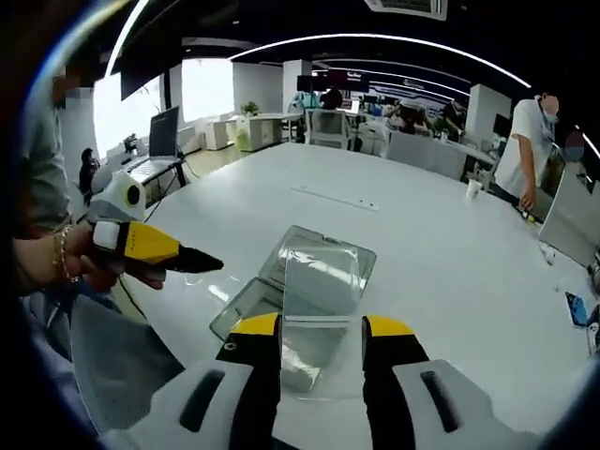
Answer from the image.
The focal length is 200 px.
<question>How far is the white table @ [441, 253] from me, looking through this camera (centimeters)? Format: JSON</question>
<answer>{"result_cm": 41.9}</answer>
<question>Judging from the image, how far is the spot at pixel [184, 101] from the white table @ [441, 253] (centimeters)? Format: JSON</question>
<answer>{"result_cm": 506.4}</answer>
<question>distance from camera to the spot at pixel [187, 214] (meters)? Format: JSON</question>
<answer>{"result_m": 0.530}</answer>
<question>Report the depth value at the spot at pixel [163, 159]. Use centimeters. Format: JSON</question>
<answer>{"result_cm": 67.7}</answer>
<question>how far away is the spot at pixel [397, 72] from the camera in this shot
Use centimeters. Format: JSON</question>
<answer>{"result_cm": 408.8}</answer>
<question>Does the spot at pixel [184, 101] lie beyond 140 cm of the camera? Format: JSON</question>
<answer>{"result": true}</answer>
